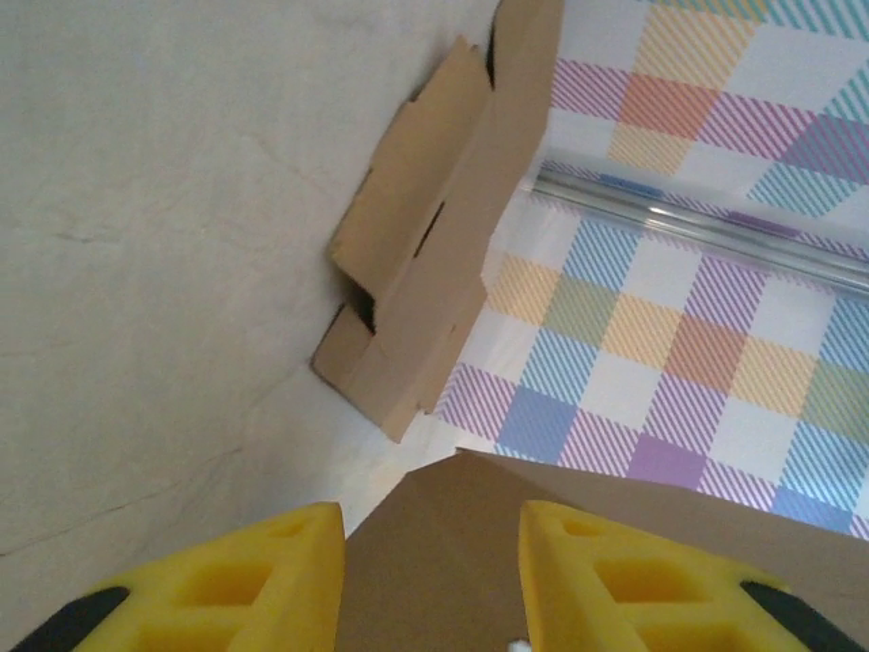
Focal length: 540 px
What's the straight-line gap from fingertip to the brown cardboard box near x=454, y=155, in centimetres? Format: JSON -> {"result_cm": 22.1}
